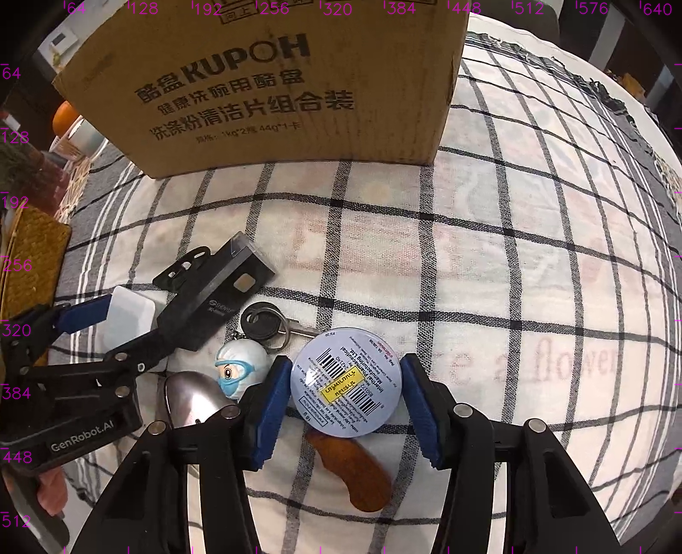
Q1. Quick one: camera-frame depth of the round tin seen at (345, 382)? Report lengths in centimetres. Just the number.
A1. 10.6

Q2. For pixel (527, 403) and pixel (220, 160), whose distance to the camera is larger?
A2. pixel (220, 160)

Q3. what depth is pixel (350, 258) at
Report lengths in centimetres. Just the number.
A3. 13.7

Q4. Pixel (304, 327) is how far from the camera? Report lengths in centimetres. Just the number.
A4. 13.1

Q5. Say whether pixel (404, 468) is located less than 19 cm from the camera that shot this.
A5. yes

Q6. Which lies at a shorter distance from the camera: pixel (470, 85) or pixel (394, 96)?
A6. pixel (394, 96)

